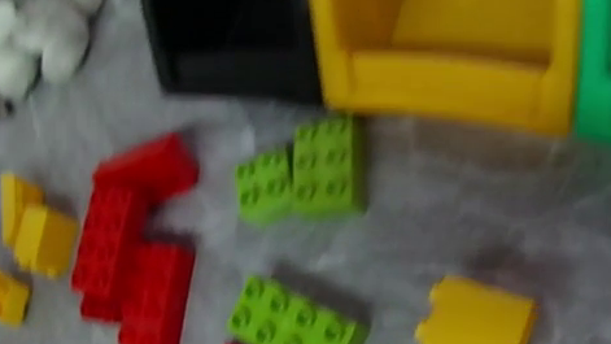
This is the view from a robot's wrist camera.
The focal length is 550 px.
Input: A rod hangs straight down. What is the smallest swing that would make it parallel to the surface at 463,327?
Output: ~89 deg
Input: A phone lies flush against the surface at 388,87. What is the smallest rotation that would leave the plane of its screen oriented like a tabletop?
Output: ~38 deg
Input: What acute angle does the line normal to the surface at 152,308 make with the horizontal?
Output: ~80 deg
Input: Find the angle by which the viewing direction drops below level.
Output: ~55 deg
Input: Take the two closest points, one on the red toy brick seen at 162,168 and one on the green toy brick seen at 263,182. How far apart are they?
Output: ~3.9 cm
